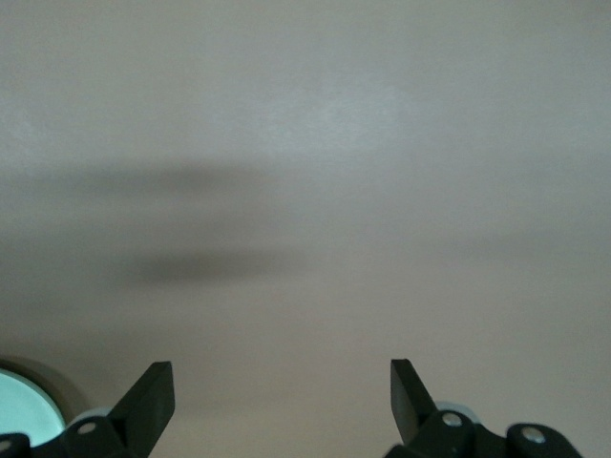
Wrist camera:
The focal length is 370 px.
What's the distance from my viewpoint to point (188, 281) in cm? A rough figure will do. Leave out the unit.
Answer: 42
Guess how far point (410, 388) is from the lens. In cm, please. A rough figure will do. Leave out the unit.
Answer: 12
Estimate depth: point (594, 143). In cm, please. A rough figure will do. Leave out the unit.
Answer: 43
